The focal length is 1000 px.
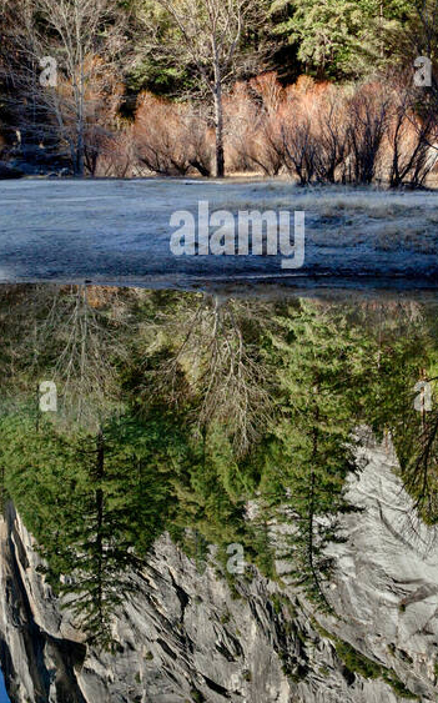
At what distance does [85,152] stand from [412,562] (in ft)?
99.4

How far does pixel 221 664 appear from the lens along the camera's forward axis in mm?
3878

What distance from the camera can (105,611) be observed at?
4233 mm

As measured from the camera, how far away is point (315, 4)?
1570 inches

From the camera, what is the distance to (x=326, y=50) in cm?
4002

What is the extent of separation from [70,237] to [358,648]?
13.0 metres

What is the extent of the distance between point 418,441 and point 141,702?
11.2 feet

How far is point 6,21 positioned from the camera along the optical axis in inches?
1553

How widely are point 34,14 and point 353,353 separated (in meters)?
33.1

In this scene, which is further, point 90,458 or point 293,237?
point 293,237

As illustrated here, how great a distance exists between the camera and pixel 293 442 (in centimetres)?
662

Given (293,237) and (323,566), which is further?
(293,237)

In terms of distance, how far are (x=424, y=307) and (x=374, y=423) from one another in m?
5.32

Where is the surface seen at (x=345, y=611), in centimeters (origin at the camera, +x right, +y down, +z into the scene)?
(55, 111, 435)

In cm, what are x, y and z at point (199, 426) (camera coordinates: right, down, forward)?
(-14, 51, 698)

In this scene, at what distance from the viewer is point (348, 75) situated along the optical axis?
39.1 metres

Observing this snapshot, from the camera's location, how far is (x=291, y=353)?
938 centimetres

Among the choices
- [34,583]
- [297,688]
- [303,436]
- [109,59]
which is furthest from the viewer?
[109,59]

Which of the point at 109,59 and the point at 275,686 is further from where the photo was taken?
the point at 109,59

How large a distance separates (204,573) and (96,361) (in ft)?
15.4

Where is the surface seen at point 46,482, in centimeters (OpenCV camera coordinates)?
(-99, 75, 580)

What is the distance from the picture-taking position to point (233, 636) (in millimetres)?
4064

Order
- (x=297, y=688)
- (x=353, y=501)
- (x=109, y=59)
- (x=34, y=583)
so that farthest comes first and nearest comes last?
(x=109, y=59) → (x=353, y=501) → (x=34, y=583) → (x=297, y=688)
